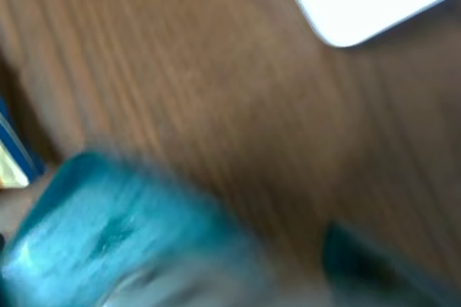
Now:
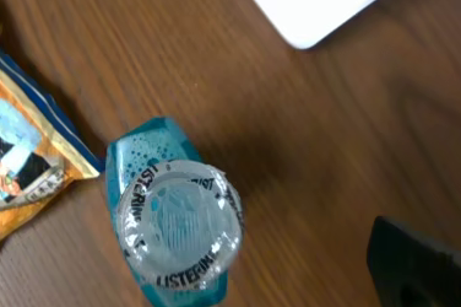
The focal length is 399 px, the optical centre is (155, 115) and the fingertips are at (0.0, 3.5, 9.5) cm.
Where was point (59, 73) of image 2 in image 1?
[2, 30]
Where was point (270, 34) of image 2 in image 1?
[297, 22]
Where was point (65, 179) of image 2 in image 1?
out of view
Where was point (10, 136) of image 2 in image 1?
out of view
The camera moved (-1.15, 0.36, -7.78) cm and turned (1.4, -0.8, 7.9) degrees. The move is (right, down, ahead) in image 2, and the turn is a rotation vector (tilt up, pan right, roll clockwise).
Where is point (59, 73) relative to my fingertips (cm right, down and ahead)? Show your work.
Match in image 1: (2, 30)
Lens distortion: small
Without the rotation = (2, 30) rotated by (-1.4, 0.8, -7.9) degrees = (0, 62)
Shift in x = 0 − 59 = -59 px
Pixels from centre = 0 − 155 = -155 px
Depth = (focal length × move right − pixels from centre × move ahead) ÷ shift = (399 × (-1.15) − (-155) × (-7.78)) ÷ (-59) = (-458.85 − 1205.9) ÷ (-59) = -1664.75 ÷ (-59) = 28.2 cm
Right of the camera = (x − centre x) × depth ÷ focal length = (59 − 155) × 28.2 ÷ 399 = -6.8 cm
Down from the camera = (y − centre y) × depth ÷ focal length = (73 − 115) × 28.2 ÷ 399 = -3.0 cm
Offset = (right, down, depth) − fingertips = (-6.8, -3.0, 28.2) − (0.0, 3.5, 9.5) = (-6.8, -6.5, 18.7) cm
Is that point where the fingertips would close? no
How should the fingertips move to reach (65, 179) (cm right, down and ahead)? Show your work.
Match in image 1: out of view, so can't triangulate
Depth by eye ≈ 23.3 cm
Right of the camera = (x − centre x) × depth ÷ focal length = (65 − 155) × 23.3 ÷ 399 = -5.3 cm
Down from the camera = (y − centre y) × depth ÷ focal length = (179 − 115) × 23.3 ÷ 399 = 3.7 cm
Offset = (right, down, depth) − fingertips = (-5.3, 3.7, 23.3) − (0.0, 3.5, 9.5) = (-5.3, 0.2, 13.8) cm
Is that point where the fingertips would close? no
